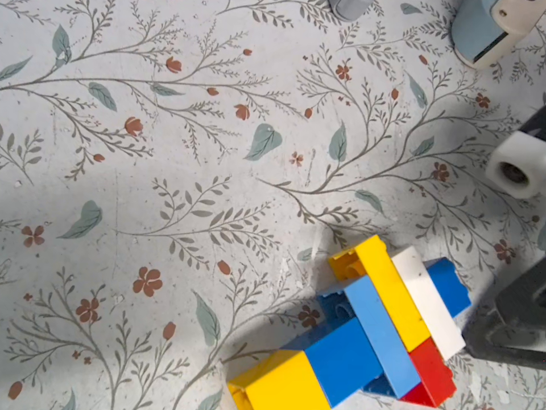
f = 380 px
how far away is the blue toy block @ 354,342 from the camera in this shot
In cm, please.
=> ~21.6 centimeters
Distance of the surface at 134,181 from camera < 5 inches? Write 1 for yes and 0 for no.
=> 0
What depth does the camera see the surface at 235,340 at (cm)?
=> ~22.5 centimeters
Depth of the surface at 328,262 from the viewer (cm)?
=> ~26.8 centimeters
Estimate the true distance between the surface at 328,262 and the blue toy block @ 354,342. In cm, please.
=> ~6.2 centimeters
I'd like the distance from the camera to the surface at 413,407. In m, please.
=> ~0.263 meters
